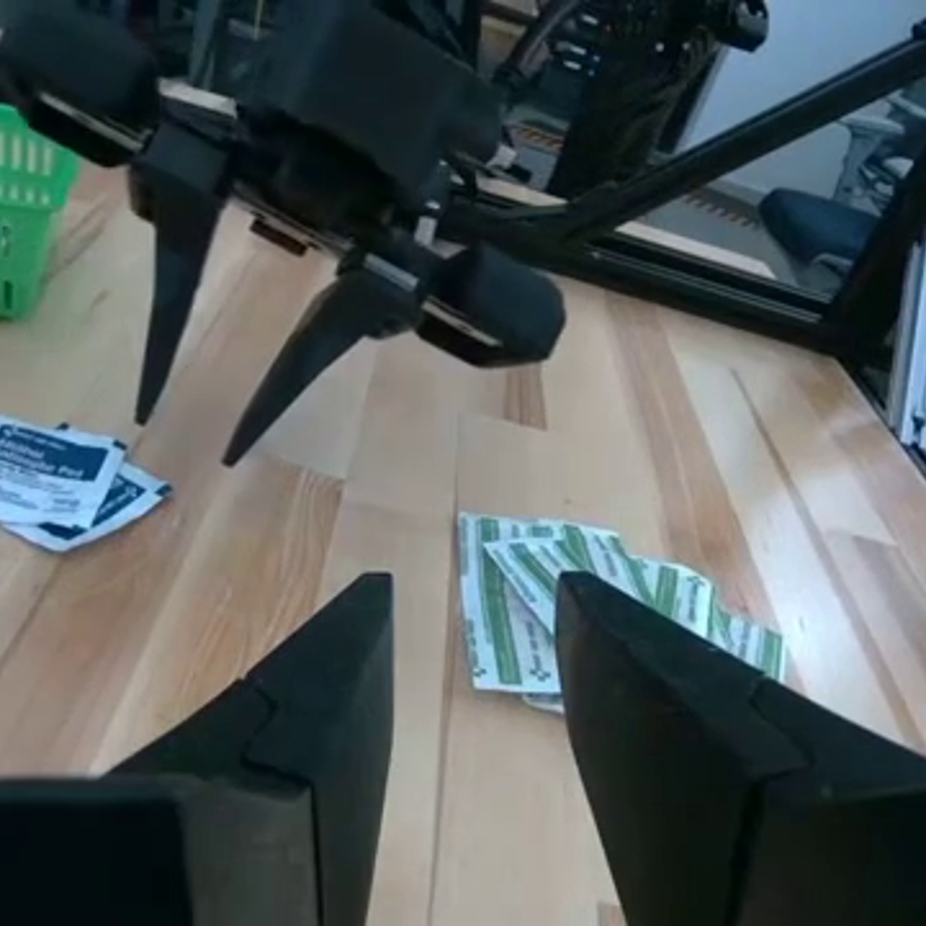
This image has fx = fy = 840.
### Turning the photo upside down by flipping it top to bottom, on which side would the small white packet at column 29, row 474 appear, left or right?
left

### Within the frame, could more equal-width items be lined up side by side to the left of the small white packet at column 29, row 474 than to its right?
no

